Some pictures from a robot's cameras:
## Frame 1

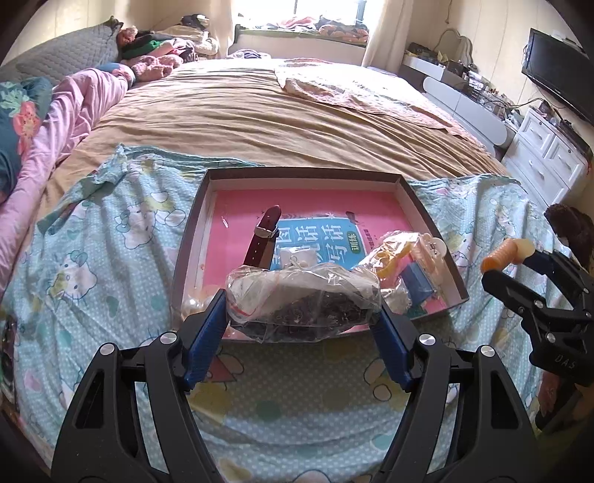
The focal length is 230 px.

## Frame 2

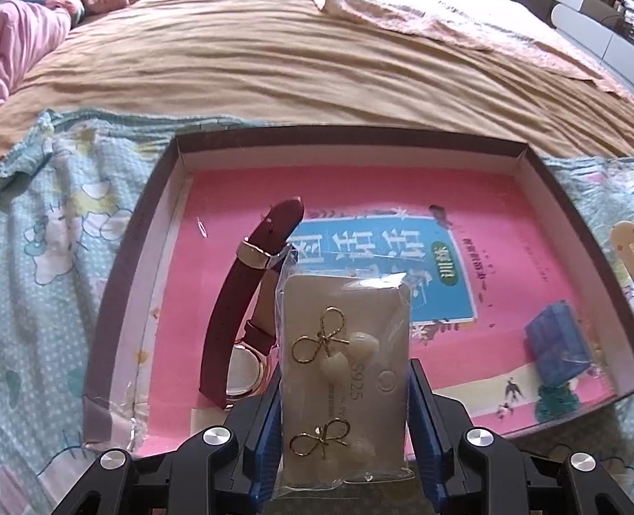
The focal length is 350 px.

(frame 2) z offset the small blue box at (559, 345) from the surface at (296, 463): 0.062 metres.
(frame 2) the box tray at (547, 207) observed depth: 0.242 metres.
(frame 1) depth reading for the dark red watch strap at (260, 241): 0.186 metres.
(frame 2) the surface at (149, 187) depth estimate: 0.212 metres.
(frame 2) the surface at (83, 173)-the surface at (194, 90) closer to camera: The surface at (83, 173).
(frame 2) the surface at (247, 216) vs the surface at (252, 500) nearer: The surface at (252, 500).
